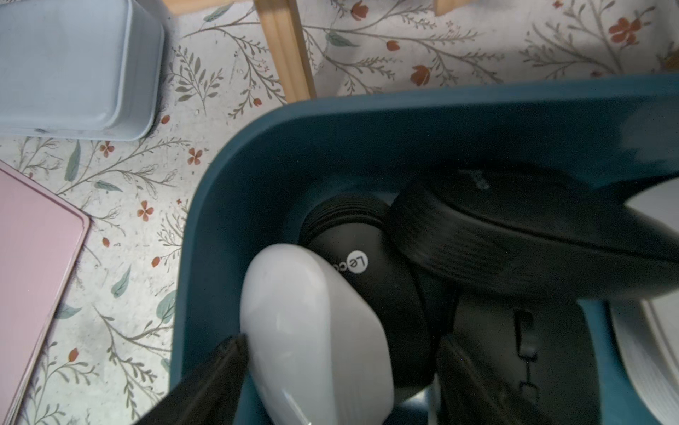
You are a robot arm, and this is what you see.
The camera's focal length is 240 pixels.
Depth reading at the surface at column 538, row 65 in cm? Answer in a sentence.
The image puts the surface at column 538, row 65 at a depth of 12.5 cm.
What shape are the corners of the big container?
Rounded
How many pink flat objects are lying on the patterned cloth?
There is one pink flat object, at the left edge.
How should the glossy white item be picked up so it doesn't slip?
Grip it gently but firmly on both sides, since its surface looks smooth and slippery.
The surface at column 386, row 306 and the surface at column 403, row 21: which is further from the camera? Answer in a sentence.
As for the surface at column 386, row 306 and the surface at column 403, row 21, the farther away is the surface at column 403, row 21.
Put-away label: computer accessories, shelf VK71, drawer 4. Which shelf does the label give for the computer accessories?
The label gives shelf VK71.
Which is nearer to us in this shot, the black mice at column 386, row 283 or the pale mouse at column 315, row 331? Answer in a sentence.
Between the black mice at column 386, row 283 and the pale mouse at column 315, row 331, the one that comes first in depth is the pale mouse.
